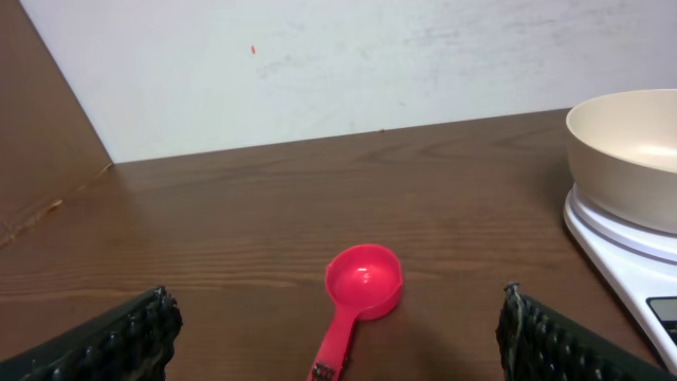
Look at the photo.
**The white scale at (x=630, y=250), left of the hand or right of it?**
Right.

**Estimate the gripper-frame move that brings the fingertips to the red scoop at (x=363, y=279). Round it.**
Right: 0.02 m / down: 0.13 m / forward: 0.17 m.

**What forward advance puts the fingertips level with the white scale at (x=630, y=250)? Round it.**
~0.15 m.

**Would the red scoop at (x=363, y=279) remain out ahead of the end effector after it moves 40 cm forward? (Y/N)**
N.

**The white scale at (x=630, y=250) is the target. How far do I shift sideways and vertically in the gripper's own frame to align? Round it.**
Right: 0.23 m / down: 0.09 m.

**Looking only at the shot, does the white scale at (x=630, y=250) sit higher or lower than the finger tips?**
Higher.

